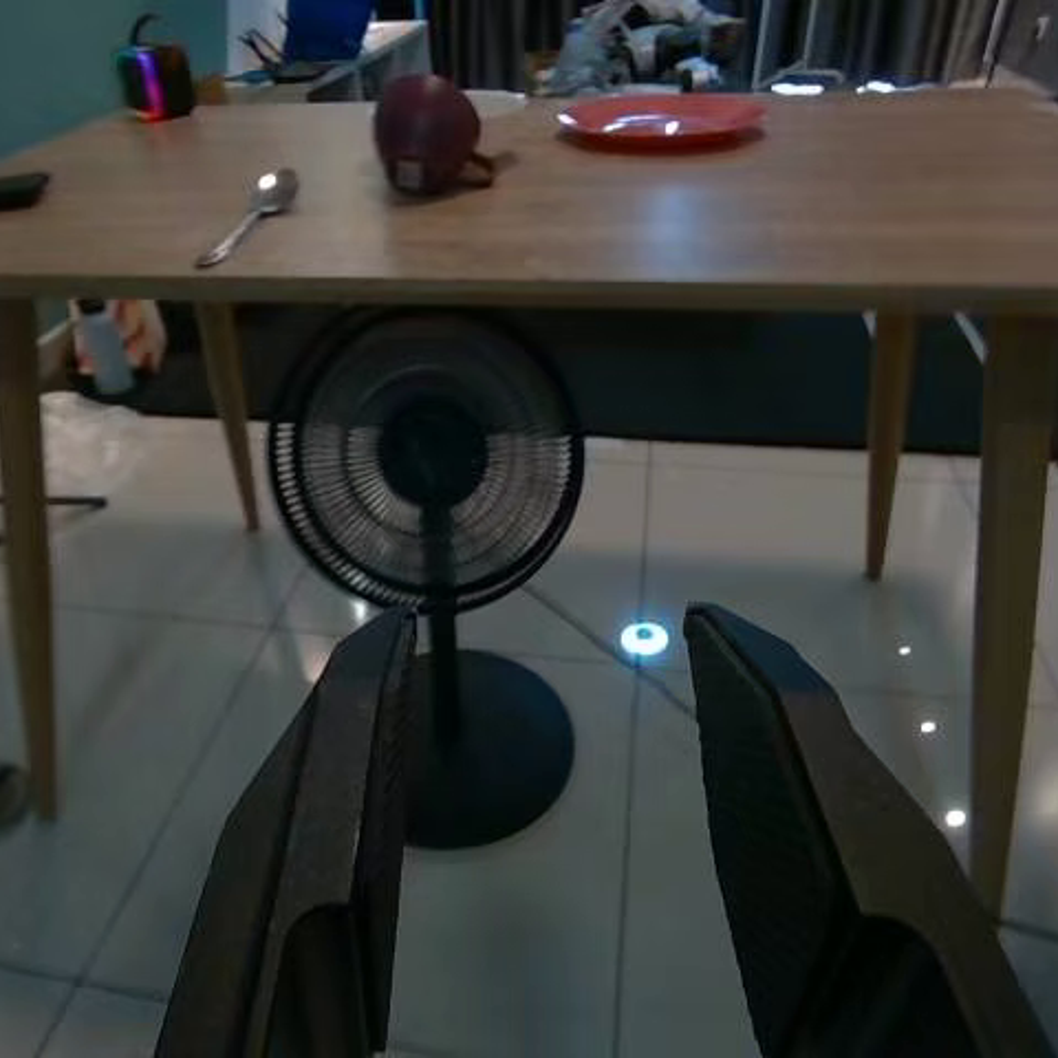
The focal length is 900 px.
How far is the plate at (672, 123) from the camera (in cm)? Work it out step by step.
Physical size ≈ 18.7 cm
Opposite edges: (560, 123), (759, 123)
Size in the image = 759 - 560 = 199 px
Distance = focal length · physical size / size in the image = 900 · 18.7 / 199 = 84.6 cm
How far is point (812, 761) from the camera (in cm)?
7.7
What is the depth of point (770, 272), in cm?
55.8
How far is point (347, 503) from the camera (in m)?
0.893
